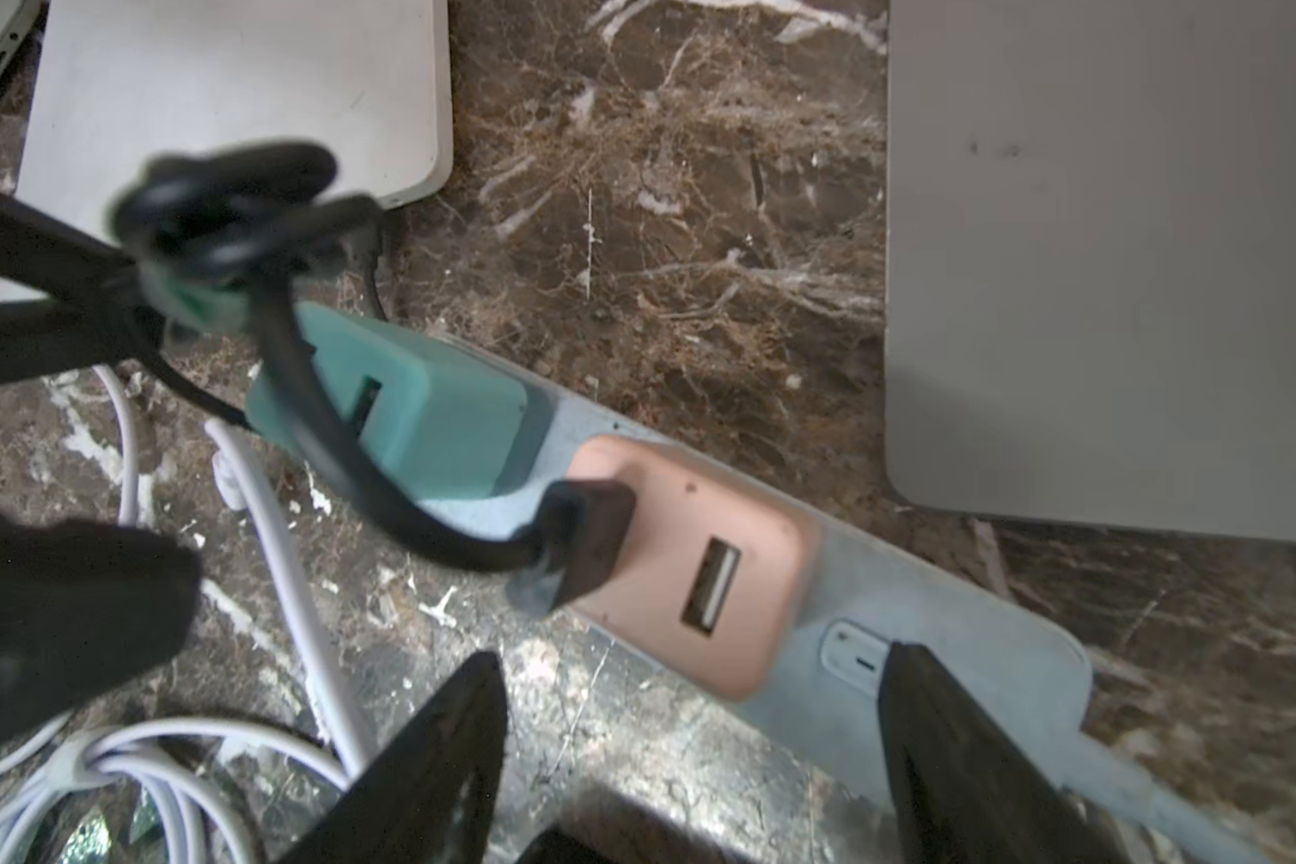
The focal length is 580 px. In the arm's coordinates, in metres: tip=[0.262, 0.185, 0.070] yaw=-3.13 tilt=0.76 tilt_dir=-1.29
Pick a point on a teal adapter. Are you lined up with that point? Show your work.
Teal adapter: at (418, 417)
Spot straight below the gripper: (699, 678)
Gap right in the image ≈ -0.050 m
Gap up in the image ≈ 0.041 m
Image right, in the arm's axes = (cos(yaw), sin(yaw)) = (cos(-3.13), sin(-3.13)) = (-1.000, -0.012)
Image up, in the arm's axes = (-sin(yaw), cos(yaw)) = (0.012, -1.000)
Move = gap right · image right + gap up · image up = -0.050 · (-1.000, -0.012) + 0.041 · (0.012, -1.000) = (0.050, -0.040) m
New position = tip + move = (0.262, 0.185) + (0.050, -0.040) = (0.312, 0.145) m
Length of the move = √(0.050² + (-0.040)²) = 0.064 m
Lined up (within 0.02 m)? 0.064 ≥ 0.02, so no
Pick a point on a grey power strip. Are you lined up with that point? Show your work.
Grey power strip: at (901, 605)
Spot straight below the gripper: (699, 678)
Gap right in the image ≈ 0.035 m
Gap up in the image ≈ 0.009 m
Image right, in the arm's axes = (cos(yaw), sin(yaw)) = (cos(-3.13), sin(-3.13)) = (-1.000, -0.012)
Image up, in the arm's axes = (-sin(yaw), cos(yaw)) = (0.012, -1.000)
Move = gap right · image right + gap up · image up = 0.035 · (-1.000, -0.012) + 0.009 · (0.012, -1.000) = (-0.035, -0.009) m
New position = tip + move = (0.262, 0.185) + (-0.035, -0.009) = (0.227, 0.176) m
Length of the move = √((-0.035)² + (-0.009)²) = 0.036 m
Lined up (within 0.02 m)? 0.036 ≥ 0.02, so no
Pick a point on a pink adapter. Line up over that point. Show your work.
Pink adapter: at (705, 552)
Spot straight below the gripper: (699, 678)
Gap right in the image ≈ 0.004 m
Gap up in the image ≈ 0.020 m
Image right, in the arm's axes = (cos(yaw), sin(yaw)) = (cos(-3.13), sin(-3.13)) = (-1.000, -0.012)
Image up, in the arm's axes = (-sin(yaw), cos(yaw)) = (0.012, -1.000)
Move = gap right · image right + gap up · image up = 0.004 · (-1.000, -0.012) + 0.020 · (0.012, -1.000) = (-0.004, -0.020) m
New position = tip + move = (0.262, 0.185) + (-0.004, -0.020) = (0.258, 0.165) m
Length of the move = √((-0.004)² + (-0.020)²) = 0.02040 m
Already lined up (within 0.02 m)? 0.02040 ≥ 0.02, so no
